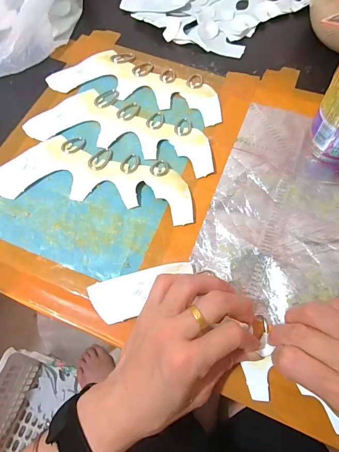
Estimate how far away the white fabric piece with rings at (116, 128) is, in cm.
37.8
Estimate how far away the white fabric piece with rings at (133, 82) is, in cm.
41.1
